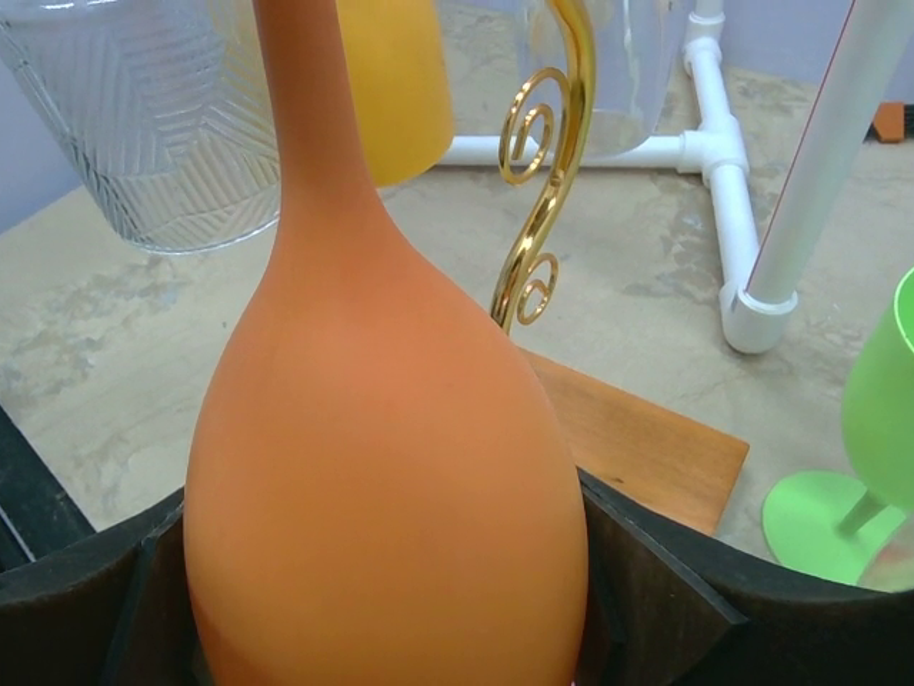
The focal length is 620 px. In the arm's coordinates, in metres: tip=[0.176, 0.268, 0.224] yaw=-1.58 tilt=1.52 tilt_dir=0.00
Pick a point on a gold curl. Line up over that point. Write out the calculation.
Gold curl: pixel (527, 257)
Where the gripper would land: (399, 461)
Error right in the image ≈ 0.043 m
Error up in the image ≈ 0.104 m
Image right, in the arm's axes = (cos(yaw), sin(yaw)) = (cos(-1.58), sin(-1.58)) = (-0.009, -1.000)
Image up, in the arm's axes = (-sin(yaw), cos(yaw)) = (1.000, -0.009)
Move = error right × image right + error up × image up = 0.043 × (-0.009, -1.000) + 0.104 × (1.000, -0.009) = (0.104, -0.044) m
New position = tip + move = (0.176, 0.268) + (0.104, -0.044) = (0.280, 0.224) m
Distance to move = √(0.104² + (-0.044)²) = 0.113 m
Lined up before moving (within 0.02 m)? 0.113 ≥ 0.02, so no
